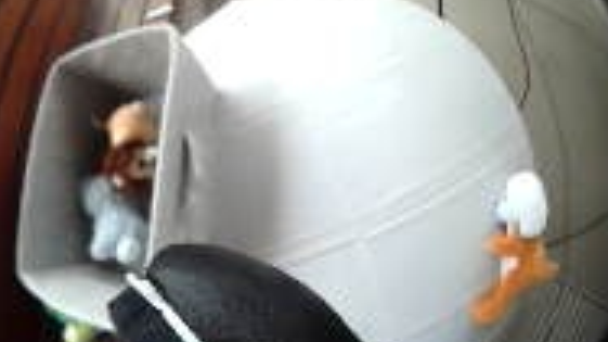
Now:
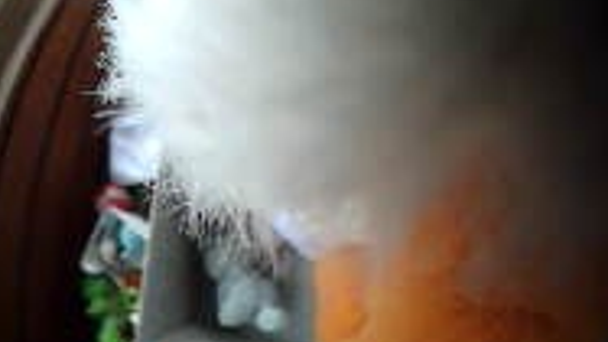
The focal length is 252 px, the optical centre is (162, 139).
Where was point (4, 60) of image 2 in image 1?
out of view
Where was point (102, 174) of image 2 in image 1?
hidden
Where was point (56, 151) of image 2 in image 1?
[3, 120]
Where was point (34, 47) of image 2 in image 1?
out of view
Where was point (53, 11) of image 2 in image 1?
out of view
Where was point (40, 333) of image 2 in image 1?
out of view
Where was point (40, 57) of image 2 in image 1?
out of view
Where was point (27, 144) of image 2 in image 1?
out of view
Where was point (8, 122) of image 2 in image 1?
out of view
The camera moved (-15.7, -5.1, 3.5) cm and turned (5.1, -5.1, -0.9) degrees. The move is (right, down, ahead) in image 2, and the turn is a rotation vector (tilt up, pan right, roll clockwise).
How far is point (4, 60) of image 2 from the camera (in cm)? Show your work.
In image 1: out of view, so can't triangulate
Estimated depth ~ 105.4 cm
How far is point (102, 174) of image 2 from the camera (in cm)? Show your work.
In image 1: hidden, so can't triangulate
Estimated depth ~ 112.3 cm
